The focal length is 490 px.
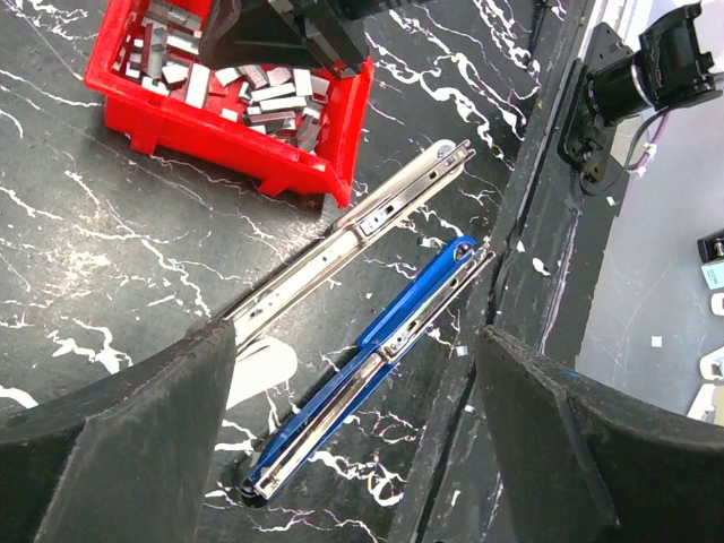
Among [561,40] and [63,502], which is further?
[561,40]

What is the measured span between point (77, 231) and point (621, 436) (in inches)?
12.88

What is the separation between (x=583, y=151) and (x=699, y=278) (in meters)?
0.266

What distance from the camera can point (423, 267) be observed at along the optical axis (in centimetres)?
43.3

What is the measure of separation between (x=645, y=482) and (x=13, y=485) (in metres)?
0.077

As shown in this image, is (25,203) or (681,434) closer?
(681,434)

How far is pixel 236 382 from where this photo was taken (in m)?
0.309

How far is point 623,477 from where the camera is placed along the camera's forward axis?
0.067 m

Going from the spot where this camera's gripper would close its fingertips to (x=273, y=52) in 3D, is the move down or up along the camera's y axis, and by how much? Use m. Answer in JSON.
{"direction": "up", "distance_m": 0.130}

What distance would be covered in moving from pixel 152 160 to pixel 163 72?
0.060m

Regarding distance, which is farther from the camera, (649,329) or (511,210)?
(649,329)

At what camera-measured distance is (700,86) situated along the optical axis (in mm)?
461

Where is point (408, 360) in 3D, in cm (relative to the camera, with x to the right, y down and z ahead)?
(4.0, 7.6, 41.6)

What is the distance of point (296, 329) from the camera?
370 mm

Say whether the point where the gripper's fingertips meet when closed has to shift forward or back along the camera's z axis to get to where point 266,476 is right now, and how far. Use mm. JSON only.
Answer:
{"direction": "forward", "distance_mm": 168}

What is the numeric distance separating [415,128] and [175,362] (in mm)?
382

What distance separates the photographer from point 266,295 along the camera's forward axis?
334 millimetres

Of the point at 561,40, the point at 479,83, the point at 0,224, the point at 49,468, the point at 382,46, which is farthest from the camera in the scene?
the point at 561,40

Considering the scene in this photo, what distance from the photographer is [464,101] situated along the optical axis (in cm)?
47.8

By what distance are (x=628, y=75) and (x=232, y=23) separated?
448 millimetres

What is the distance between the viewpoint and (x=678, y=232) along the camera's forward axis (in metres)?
0.632

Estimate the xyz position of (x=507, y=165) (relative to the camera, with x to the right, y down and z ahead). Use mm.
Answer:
(148, -107, 497)

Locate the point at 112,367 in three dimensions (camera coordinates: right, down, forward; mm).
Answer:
(-159, 61, 309)

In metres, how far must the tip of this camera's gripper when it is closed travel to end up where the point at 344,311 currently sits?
0.243

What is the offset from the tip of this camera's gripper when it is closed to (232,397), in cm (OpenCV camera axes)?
(-8.0, 6.1, 16.0)

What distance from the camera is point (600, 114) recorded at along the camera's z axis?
1.840 feet

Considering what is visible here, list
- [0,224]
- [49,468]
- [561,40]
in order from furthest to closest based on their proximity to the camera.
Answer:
[561,40] → [0,224] → [49,468]
